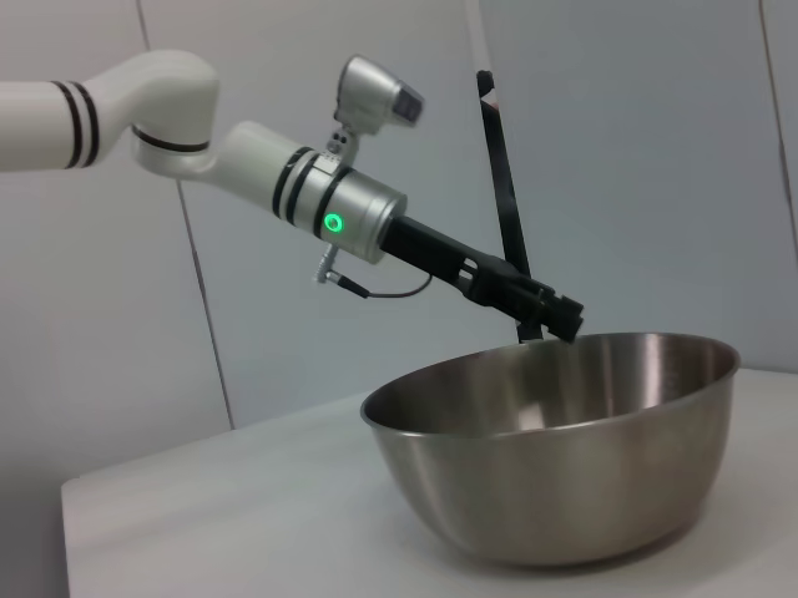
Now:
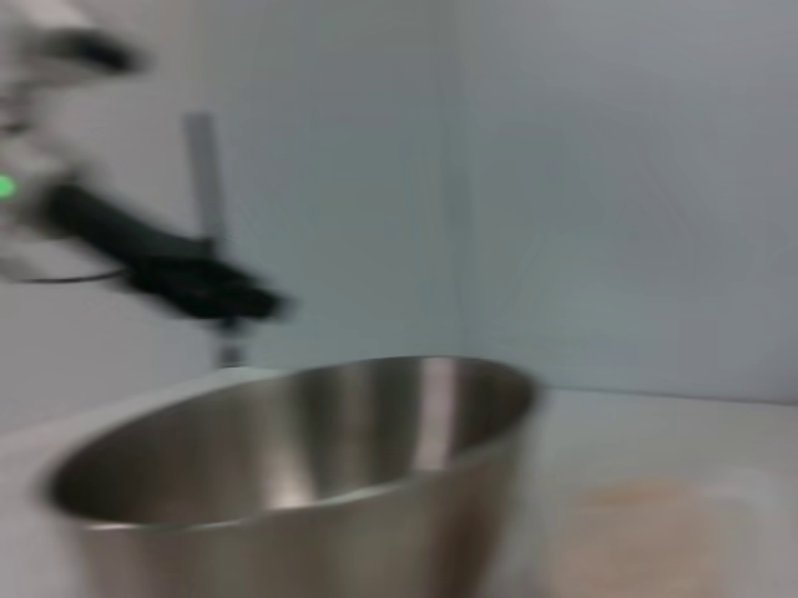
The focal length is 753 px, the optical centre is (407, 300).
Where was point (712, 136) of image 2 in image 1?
out of view
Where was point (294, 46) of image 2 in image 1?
[579, 26]
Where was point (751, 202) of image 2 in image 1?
out of view
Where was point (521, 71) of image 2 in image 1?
out of view
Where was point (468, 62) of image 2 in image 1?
[780, 25]
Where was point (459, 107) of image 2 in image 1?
[769, 75]
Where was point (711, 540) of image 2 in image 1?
out of view
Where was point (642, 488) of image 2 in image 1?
out of view
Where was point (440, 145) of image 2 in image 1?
[744, 117]
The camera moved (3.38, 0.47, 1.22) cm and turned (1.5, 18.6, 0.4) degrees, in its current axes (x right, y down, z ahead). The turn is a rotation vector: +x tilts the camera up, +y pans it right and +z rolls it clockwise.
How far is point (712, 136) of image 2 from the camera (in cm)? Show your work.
Match in image 1: out of view, so can't triangulate
Depth by eye ≈ 54.5 cm
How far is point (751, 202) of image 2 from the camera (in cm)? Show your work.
Match in image 1: out of view, so can't triangulate
Depth by eye ≈ 53.8 cm
